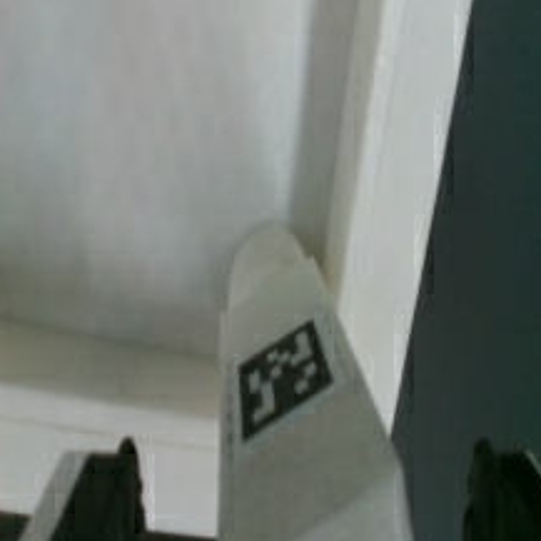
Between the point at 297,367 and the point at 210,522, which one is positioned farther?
the point at 210,522

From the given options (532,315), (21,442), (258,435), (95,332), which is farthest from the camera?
(532,315)

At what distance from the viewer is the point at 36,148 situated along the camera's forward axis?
0.450 ft

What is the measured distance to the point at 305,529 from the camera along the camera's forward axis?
65 mm

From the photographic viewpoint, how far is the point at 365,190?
0.126 metres

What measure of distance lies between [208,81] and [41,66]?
0.054 m

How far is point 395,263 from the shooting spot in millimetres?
132

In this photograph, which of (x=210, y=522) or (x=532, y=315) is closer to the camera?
(x=210, y=522)

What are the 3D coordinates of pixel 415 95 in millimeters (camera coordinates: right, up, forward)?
(45, 31, 122)

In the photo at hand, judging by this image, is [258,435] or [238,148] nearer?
[258,435]

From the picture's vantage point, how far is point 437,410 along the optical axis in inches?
7.15

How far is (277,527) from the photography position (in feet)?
0.222

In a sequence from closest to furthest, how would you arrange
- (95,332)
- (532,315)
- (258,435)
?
(258,435) < (95,332) < (532,315)

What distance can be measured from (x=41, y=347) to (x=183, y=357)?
0.162 ft

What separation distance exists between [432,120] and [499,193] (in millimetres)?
61

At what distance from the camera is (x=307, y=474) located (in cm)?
7.2

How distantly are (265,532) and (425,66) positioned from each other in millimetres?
94

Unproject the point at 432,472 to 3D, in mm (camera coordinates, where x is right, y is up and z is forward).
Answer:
(78, -55, 188)

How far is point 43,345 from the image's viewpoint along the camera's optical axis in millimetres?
143

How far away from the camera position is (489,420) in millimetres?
187

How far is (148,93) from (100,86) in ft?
0.051

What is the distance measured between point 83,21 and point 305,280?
0.287 ft

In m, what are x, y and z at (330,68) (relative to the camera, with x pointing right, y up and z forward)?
(0.022, 0.041, 0.143)
